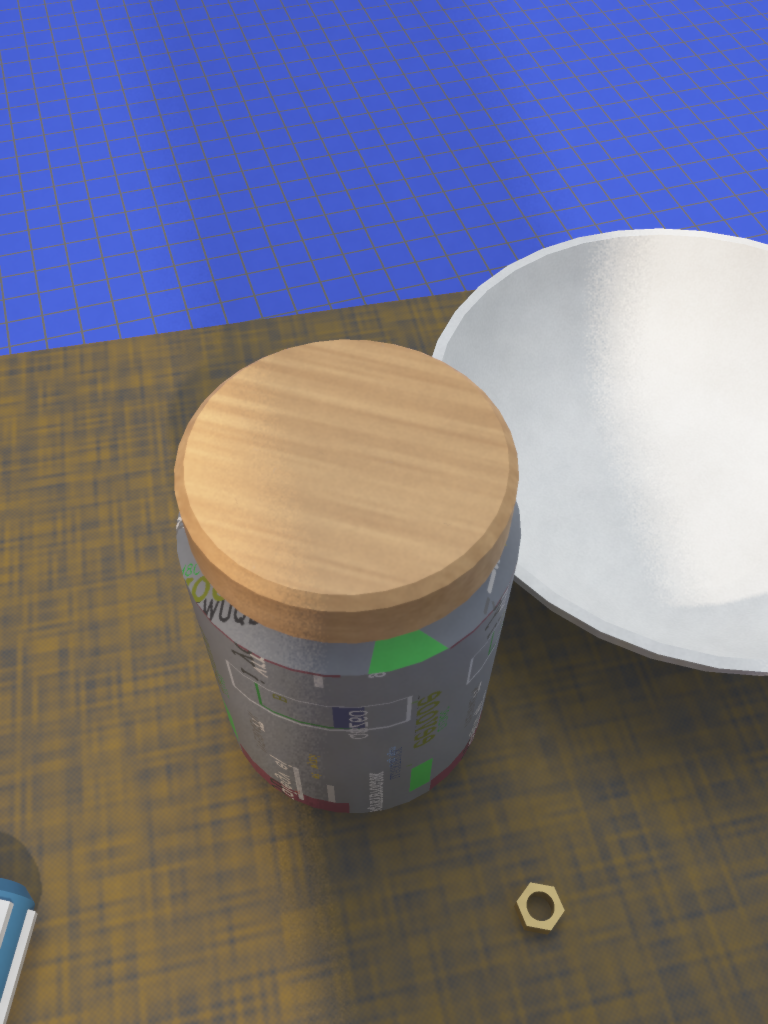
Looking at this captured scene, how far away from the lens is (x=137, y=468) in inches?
11.58

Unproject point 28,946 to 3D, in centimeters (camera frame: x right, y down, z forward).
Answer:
(-8.2, 10.0, 21.4)

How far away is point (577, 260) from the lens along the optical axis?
0.293 meters

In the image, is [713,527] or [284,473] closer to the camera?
[284,473]

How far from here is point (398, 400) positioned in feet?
0.570

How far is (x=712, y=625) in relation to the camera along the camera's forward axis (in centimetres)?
25.5

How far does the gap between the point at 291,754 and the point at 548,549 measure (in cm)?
10.5

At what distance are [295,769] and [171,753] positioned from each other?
0.048m

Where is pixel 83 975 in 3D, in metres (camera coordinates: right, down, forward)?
(-0.068, 0.105, 0.210)

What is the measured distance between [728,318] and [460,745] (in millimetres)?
170

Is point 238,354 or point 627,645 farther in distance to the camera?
point 238,354

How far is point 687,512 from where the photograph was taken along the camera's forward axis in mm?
281

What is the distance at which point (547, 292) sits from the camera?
294 millimetres

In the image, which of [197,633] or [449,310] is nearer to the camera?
[197,633]

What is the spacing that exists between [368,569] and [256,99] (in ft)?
1.089

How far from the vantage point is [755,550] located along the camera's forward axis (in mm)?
274

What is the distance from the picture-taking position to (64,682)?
25.2 centimetres
